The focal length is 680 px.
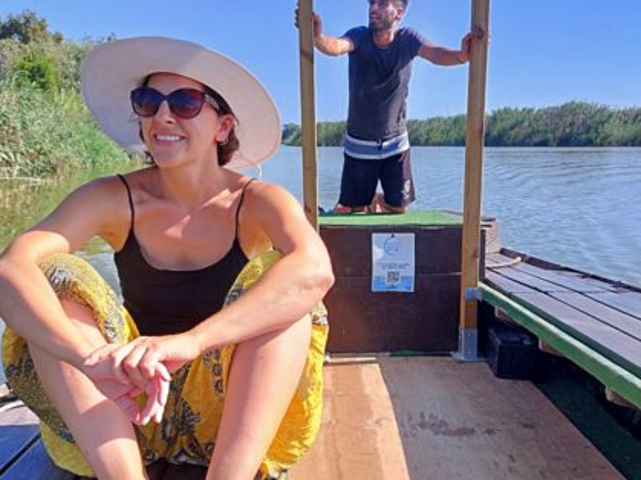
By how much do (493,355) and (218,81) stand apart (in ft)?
5.79

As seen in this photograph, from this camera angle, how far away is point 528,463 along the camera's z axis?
2.08 metres

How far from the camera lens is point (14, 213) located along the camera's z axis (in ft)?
34.5

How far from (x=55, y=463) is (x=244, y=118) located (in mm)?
1014

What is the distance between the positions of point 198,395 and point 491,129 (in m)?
32.2

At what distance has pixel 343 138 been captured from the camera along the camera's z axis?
4049 mm

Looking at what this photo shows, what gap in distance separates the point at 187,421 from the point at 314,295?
0.42 meters

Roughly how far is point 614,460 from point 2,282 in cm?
181

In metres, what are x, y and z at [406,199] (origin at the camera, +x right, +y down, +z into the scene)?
(0.49, -0.23, 4.00)

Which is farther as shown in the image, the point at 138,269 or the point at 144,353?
the point at 138,269

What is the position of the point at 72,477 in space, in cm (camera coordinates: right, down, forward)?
(-58, 55, 155)

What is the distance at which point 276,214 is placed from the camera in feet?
5.43

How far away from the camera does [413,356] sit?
301 cm

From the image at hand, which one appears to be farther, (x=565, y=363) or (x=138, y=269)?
(x=565, y=363)

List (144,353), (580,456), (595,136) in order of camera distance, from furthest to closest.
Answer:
(595,136) > (580,456) > (144,353)

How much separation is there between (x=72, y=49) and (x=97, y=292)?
127 feet

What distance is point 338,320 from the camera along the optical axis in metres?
3.00

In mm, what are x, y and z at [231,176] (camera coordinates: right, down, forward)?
(-242, -172, 1850)

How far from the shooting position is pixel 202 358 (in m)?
1.45

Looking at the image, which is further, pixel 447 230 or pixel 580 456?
pixel 447 230

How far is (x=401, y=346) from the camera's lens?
3.03 m

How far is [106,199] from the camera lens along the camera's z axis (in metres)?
1.69

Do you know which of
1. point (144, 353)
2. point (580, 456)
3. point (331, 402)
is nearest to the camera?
point (144, 353)
